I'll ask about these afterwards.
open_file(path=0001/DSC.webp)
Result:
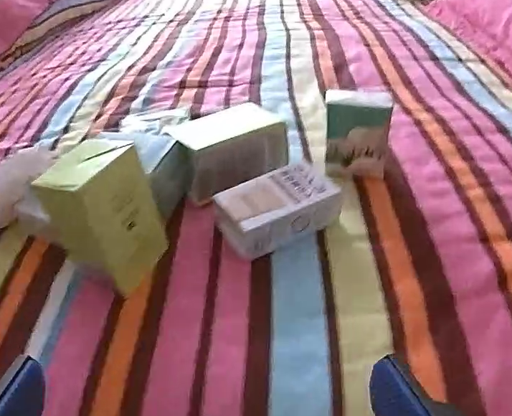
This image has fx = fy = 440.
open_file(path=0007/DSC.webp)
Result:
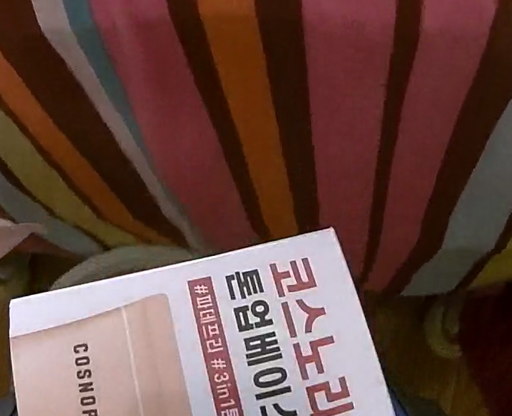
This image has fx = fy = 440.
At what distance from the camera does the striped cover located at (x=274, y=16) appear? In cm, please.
About 11.2 centimetres
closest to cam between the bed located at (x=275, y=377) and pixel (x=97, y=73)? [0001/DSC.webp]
The bed located at (x=275, y=377)
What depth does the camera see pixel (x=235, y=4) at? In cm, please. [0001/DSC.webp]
About 93.1 centimetres
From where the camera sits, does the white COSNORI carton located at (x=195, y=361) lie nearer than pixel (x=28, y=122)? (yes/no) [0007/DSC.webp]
Yes
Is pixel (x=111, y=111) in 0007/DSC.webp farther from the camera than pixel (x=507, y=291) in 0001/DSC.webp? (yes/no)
No
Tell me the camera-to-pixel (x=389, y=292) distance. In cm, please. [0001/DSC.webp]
About 25.8 centimetres
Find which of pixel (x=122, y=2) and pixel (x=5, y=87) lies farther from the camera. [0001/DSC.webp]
Pixel (x=122, y=2)
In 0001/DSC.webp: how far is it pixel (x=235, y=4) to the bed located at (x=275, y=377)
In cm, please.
About 90.6 centimetres
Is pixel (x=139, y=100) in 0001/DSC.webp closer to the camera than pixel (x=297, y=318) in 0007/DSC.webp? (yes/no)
No
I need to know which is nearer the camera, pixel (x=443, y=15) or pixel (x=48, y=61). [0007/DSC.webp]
Pixel (x=443, y=15)
